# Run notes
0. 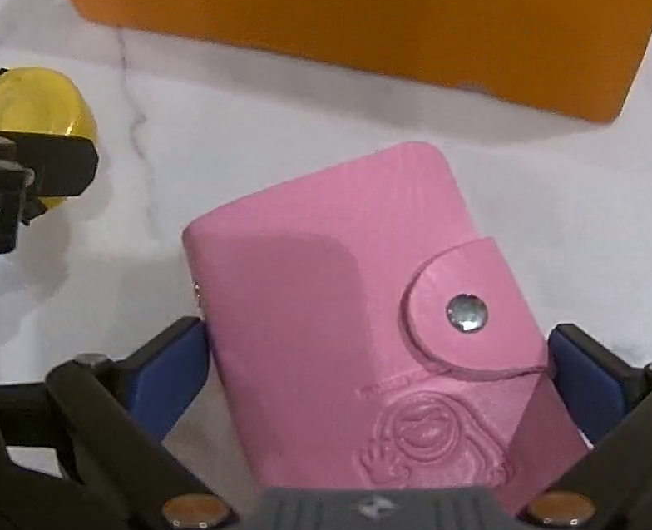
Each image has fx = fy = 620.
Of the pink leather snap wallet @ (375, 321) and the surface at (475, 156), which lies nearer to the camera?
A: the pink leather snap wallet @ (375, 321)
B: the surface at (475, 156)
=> A
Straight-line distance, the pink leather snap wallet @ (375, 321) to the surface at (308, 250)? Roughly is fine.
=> 2 centimeters.
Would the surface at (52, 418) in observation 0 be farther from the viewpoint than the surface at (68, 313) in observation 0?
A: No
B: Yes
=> A
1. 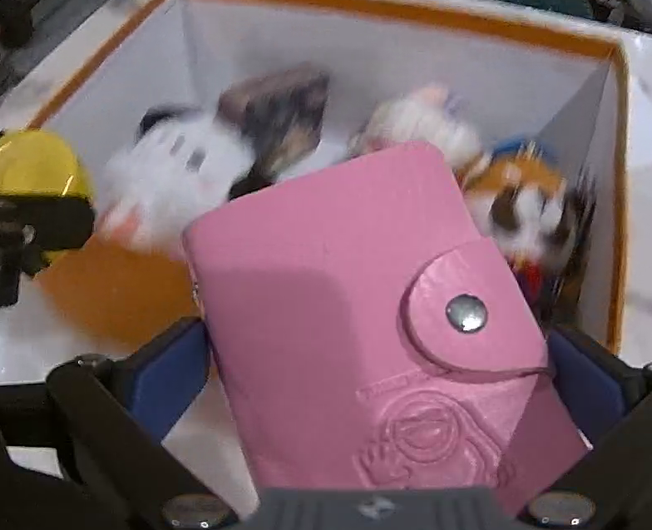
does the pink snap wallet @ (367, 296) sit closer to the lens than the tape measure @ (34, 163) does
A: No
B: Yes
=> B
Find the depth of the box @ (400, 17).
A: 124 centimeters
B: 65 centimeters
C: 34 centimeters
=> C
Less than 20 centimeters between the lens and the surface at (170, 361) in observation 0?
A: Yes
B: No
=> A
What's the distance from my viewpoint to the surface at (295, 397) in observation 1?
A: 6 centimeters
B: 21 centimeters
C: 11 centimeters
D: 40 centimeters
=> C
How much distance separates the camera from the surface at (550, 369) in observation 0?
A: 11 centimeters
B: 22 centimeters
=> A
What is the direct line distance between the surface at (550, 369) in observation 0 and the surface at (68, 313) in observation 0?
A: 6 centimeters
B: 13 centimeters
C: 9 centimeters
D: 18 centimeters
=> D
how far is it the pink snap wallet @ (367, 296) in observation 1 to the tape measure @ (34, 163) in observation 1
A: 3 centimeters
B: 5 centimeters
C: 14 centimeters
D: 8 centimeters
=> C
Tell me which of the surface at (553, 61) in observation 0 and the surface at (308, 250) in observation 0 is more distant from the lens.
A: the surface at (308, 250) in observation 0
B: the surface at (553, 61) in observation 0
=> B
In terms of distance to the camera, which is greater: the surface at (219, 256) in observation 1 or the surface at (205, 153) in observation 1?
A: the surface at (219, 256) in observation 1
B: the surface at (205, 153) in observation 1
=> B
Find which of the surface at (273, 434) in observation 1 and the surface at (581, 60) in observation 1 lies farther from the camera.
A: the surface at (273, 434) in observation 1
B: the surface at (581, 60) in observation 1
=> B
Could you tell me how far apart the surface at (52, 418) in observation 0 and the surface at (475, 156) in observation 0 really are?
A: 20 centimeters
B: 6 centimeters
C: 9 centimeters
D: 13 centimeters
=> A
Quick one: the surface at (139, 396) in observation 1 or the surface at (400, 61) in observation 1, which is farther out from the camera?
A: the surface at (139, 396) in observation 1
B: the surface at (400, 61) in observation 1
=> B
